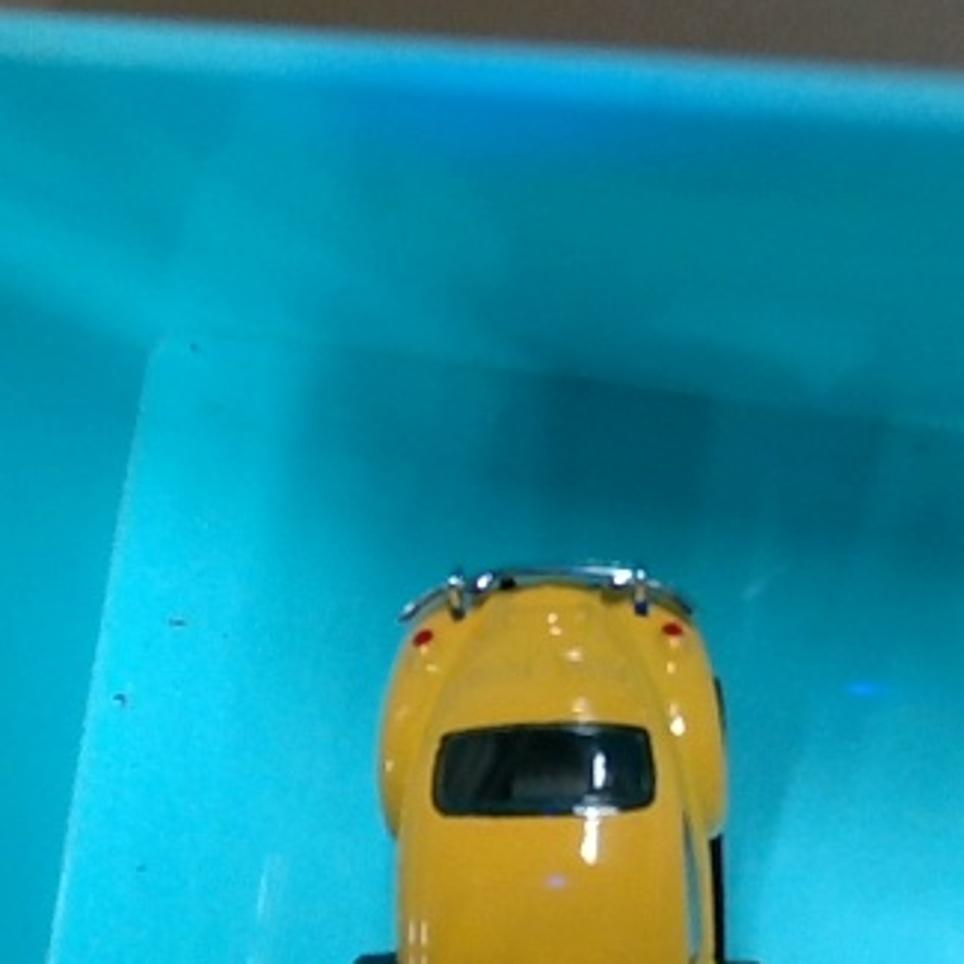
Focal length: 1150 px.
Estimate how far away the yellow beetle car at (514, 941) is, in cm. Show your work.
Real size ≈ 4.0 cm
Endpoints: (398, 941), (719, 941)
Apparent size = 719 - 398 = 321 px
Distance = focal length · real size / apparent size = 1150 · 4.0 / 321 = 14.3 cm
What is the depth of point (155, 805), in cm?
22.3
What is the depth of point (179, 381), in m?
0.226
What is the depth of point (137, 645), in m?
0.225
